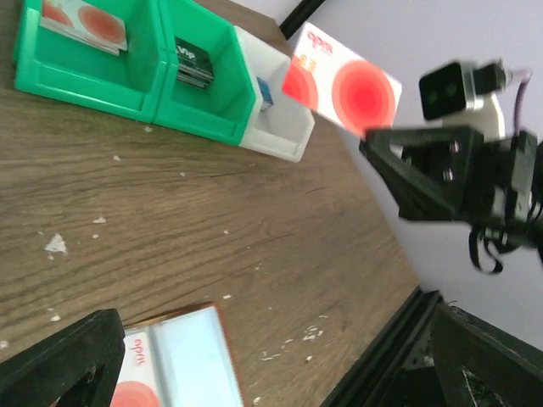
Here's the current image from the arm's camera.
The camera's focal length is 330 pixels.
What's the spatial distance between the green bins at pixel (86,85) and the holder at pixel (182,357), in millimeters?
About 264 mm
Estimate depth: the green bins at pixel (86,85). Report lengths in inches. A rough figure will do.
About 12 in
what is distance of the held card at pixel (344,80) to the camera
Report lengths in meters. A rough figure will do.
About 0.22 m
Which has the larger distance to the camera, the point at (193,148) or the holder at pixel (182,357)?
The point at (193,148)
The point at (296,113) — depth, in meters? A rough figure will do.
About 0.53 m
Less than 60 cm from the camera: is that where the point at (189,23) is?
Yes
